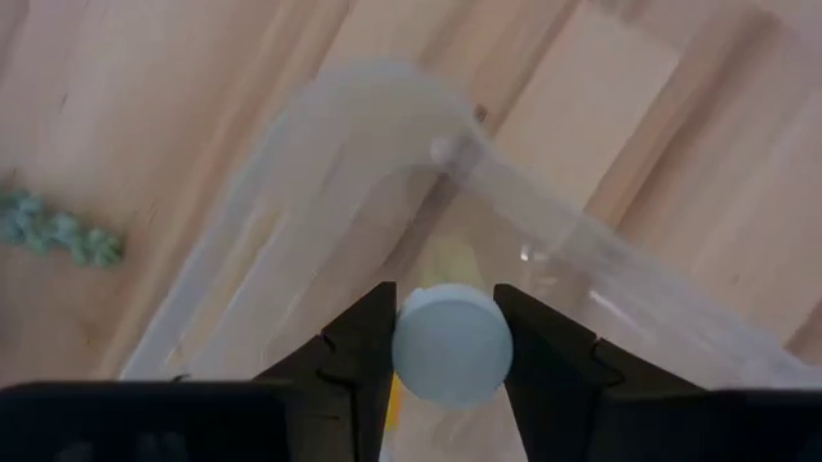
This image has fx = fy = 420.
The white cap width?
25 mm
